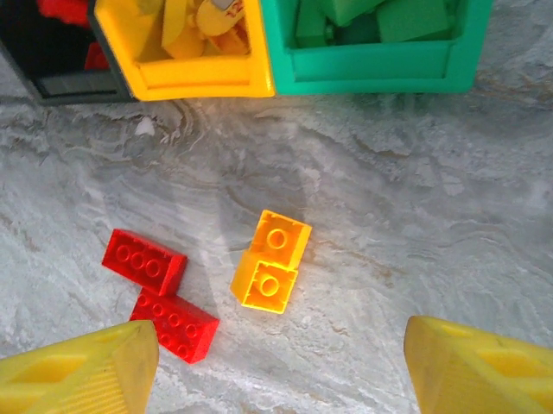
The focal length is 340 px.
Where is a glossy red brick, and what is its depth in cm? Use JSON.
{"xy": [185, 328], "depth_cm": 23.7}
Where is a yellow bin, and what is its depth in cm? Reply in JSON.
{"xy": [131, 23], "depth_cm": 24.9}
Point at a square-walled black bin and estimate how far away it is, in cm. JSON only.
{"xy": [45, 49], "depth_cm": 31.0}
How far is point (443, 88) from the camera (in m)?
0.196
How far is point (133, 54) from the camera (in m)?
0.253
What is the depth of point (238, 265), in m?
0.256
